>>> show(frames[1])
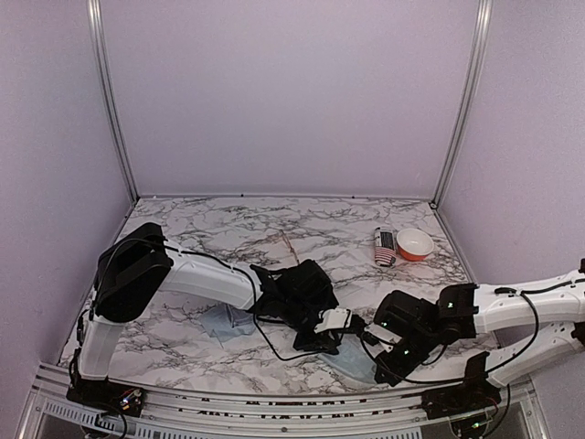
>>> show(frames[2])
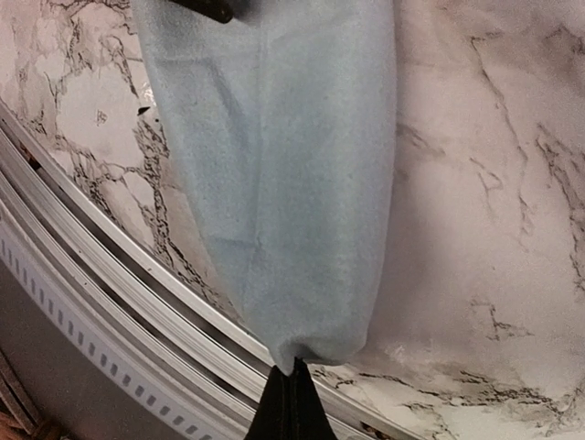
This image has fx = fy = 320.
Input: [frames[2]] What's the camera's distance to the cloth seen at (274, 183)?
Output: Around 0.09m.
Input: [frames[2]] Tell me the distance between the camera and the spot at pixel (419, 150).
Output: Around 0.08m.
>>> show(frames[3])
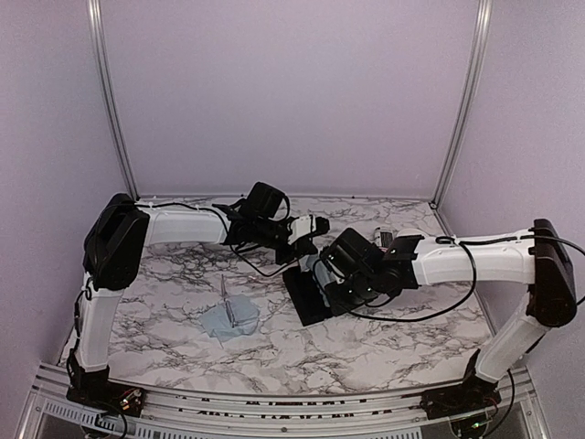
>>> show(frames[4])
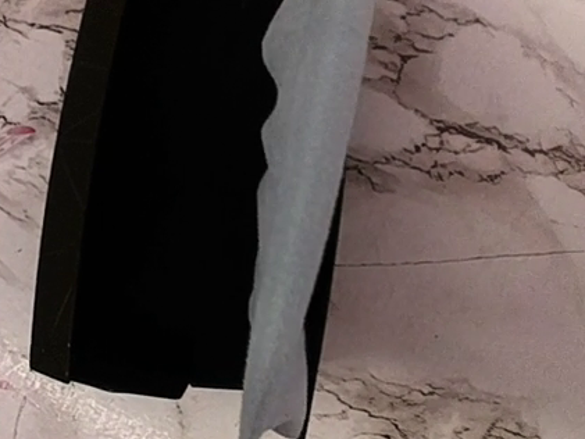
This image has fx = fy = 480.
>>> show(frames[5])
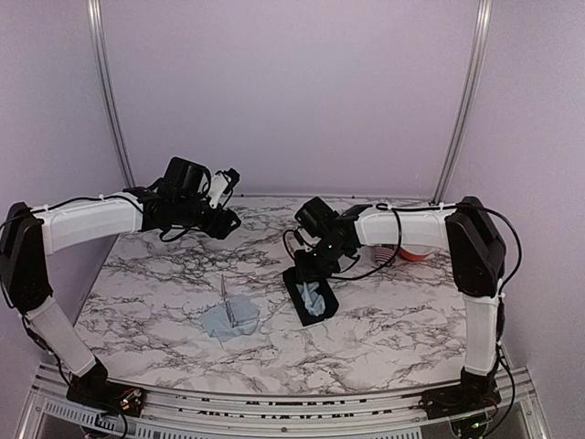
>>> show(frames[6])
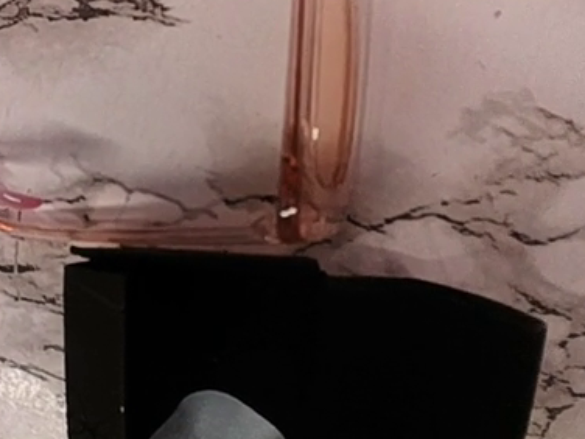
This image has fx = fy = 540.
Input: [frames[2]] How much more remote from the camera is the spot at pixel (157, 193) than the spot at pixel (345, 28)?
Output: Around 0.04m.
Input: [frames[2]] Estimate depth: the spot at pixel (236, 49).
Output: Around 0.08m.
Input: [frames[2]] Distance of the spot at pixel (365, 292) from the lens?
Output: Around 0.09m.
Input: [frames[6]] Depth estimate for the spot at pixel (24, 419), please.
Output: Around 0.13m.
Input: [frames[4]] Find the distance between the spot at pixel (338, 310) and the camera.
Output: Around 0.17m.
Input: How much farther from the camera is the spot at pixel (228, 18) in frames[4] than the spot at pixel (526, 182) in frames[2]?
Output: 0.09m.
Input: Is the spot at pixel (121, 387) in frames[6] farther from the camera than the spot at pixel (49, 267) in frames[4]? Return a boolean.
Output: False
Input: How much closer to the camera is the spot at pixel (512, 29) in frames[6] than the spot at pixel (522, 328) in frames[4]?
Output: 0.05m.
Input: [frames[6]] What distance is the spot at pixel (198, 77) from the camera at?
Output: Around 0.12m.
